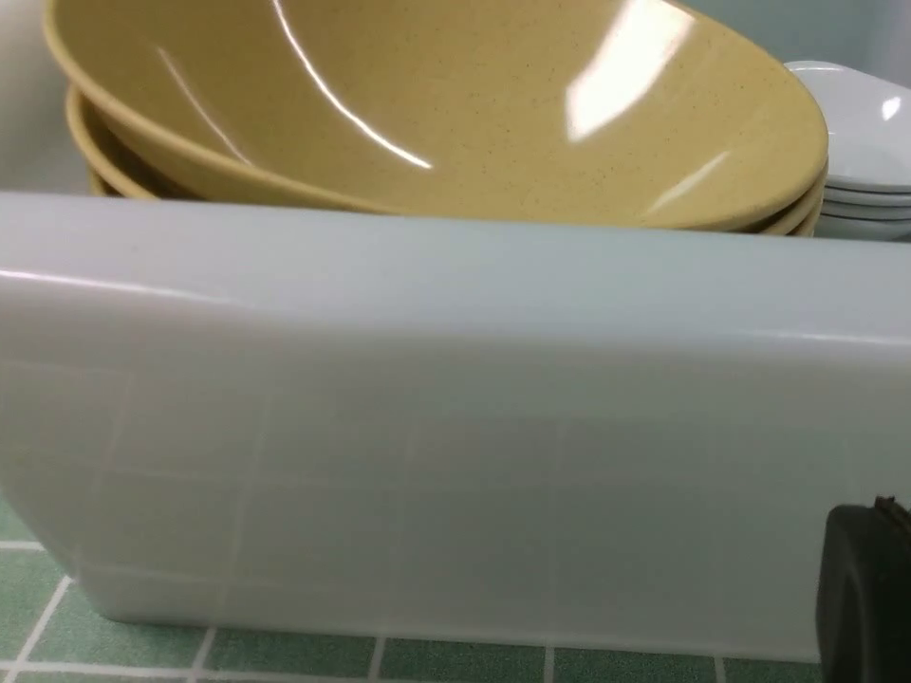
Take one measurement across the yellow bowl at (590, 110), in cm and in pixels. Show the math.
True size ≈ 20.3 cm
Edge pixels: (84, 93), (822, 119)
Size in pixels = sqrt((822 - 84)^2 + (119 - 93)^2) = 738 px
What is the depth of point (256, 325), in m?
0.14
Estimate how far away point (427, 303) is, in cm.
13.6
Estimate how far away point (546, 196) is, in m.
0.33
